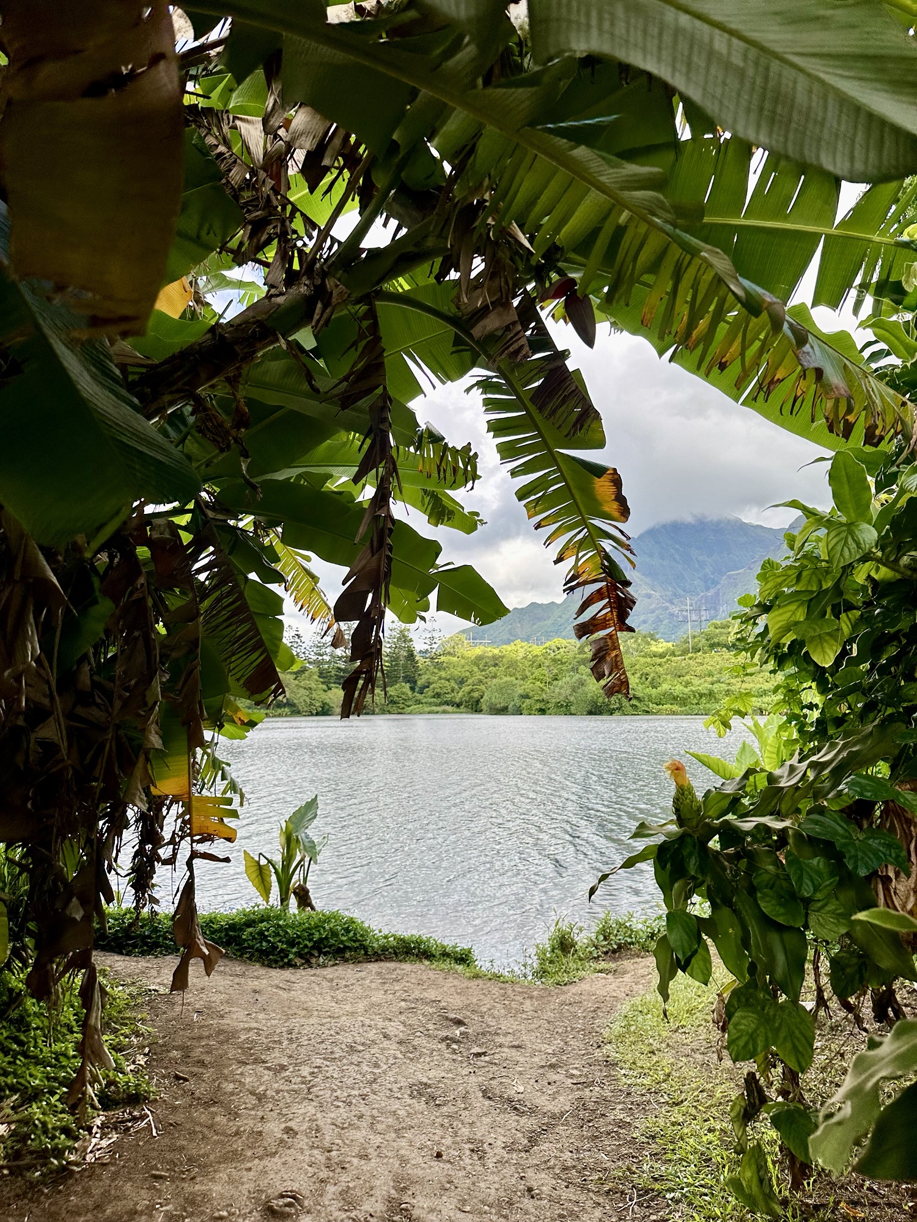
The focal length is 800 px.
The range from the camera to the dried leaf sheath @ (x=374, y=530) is 300.0 cm.
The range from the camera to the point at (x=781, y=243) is 305.7 cm.
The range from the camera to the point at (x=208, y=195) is 307.7 cm.
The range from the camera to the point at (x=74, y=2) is 226.9 cm.
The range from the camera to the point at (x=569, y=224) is 264.8 cm.
